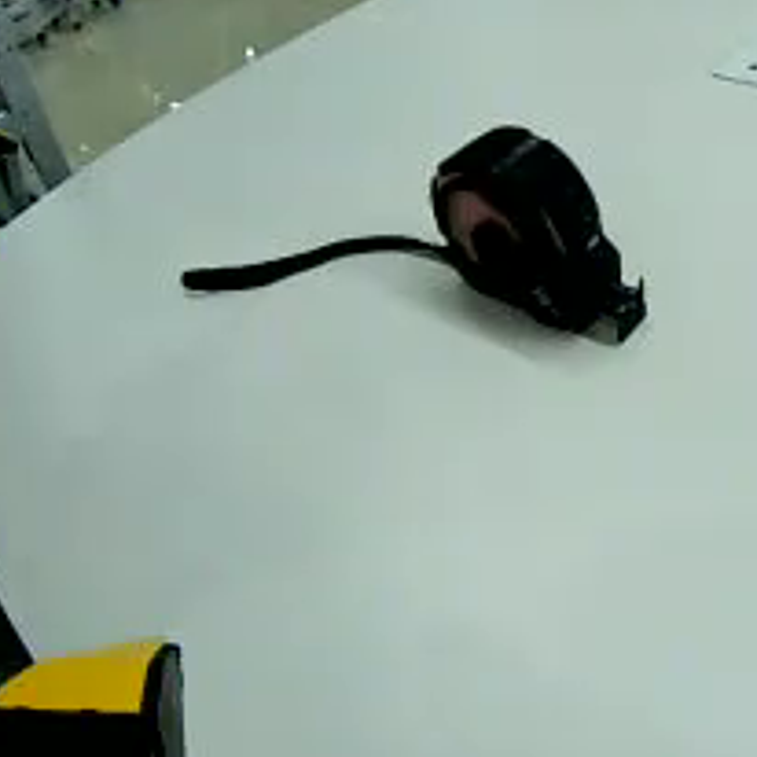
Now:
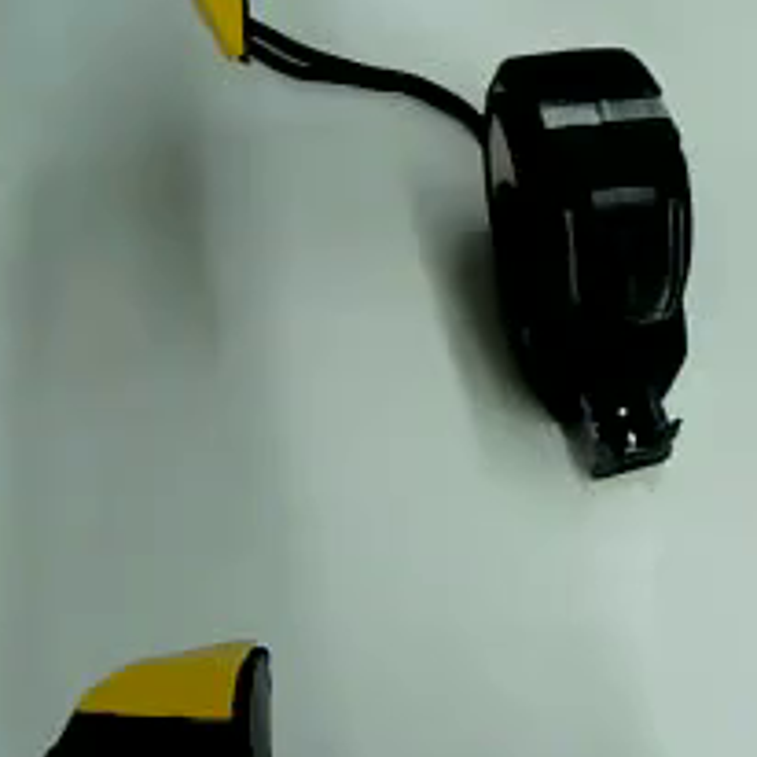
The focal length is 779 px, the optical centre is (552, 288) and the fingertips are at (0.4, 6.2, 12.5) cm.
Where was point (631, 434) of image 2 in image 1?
[621, 306]
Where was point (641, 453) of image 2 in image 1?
[633, 311]
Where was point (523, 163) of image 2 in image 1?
[495, 202]
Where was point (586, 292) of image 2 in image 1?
[567, 244]
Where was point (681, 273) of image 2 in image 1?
[594, 221]
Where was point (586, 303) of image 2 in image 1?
[569, 251]
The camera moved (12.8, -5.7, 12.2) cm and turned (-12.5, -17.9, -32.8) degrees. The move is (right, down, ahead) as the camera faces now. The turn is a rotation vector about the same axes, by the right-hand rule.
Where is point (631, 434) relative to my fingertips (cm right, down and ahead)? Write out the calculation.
Match in image 1: (621, 306)
Lens distortion: small
Without the rotation = (621, 306) rotated by (12.5, 17.9, 32.8) degrees = (898, 248)
Shift in x = 898 - 631 = 267 px
Pixels from centre = 898 - 552 = 346 px
Depth = (focal length * move right - pixels from centre * move ahead) / shift = (779 * 12.8 - 346 * 12.2) / 267 = (9971.2 - 4221.2) / 267 = 5750 / 267 = 21.5 cm
Right of the camera = (x - centre x) * depth / focal length = (631 - 552) * 21.5 / 779 = 2.2 cm
Down from the camera = (y - centre y) * depth / focal length = (434 - 288) * 21.5 / 779 = 4.0 cm
Offset = (right, down, depth) - fingertips = (2.2, 4.0, 21.5) - (0.4, 6.2, 12.5) = (1.8, -2.2, 9.0) cm
Would closing now pinch that exact spot? no
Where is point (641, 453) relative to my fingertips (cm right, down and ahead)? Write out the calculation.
Match in image 1: (633, 311)
Lens distortion: small
Without the rotation = (633, 311) rotated by (12.5, 17.9, 32.8) degrees = (907, 260)
Shift in x = 907 - 641 = 266 px
Pixels from centre = 907 - 552 = 355 px
Depth = (focal length * move right - pixels from centre * move ahead) / shift = (779 * 12.8 - 355 * 12.2) / 266 = (9971.2 - 4331) / 266 = 5640.2 / 266 = 21.2 cm
Right of the camera = (x - centre x) * depth / focal length = (641 - 552) * 21.2 / 779 = 2.4 cm
Down from the camera = (y - centre y) * depth / focal length = (453 - 288) * 21.2 / 779 = 4.5 cm
Offset = (right, down, depth) - fingertips = (2.4, 4.5, 21.2) - (0.4, 6.2, 12.5) = (2.0, -1.7, 8.7) cm
Would closing now pinch that exact spot? no
